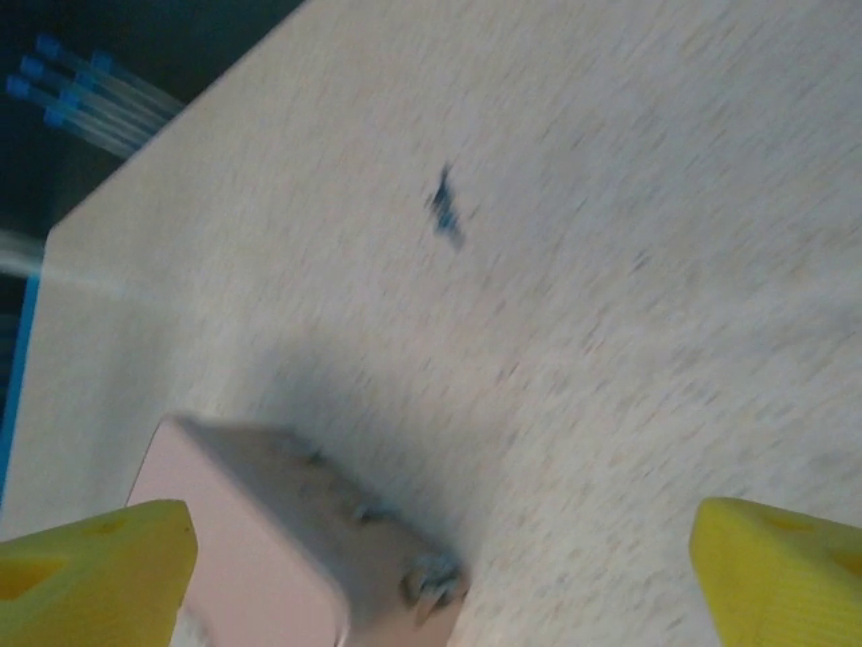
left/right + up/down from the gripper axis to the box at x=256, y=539 It's 7.8cm left and 10.9cm down in the gripper's frame.
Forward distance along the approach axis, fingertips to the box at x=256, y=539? Something like 9.4cm.
